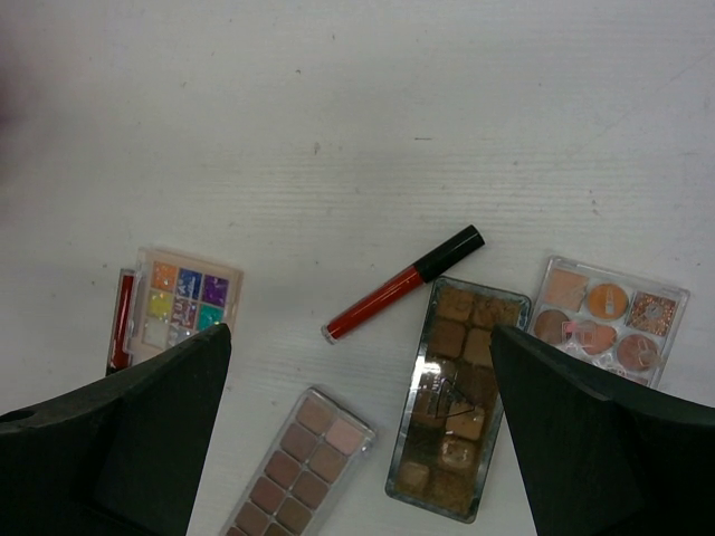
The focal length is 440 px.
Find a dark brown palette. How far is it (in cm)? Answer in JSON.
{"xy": [453, 408], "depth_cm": 24.1}
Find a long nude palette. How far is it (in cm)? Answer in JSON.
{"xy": [321, 441], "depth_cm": 26.2}
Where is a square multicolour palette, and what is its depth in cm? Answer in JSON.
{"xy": [184, 295], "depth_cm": 28.2}
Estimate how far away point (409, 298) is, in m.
0.250
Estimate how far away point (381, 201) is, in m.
0.252
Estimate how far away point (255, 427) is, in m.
0.276
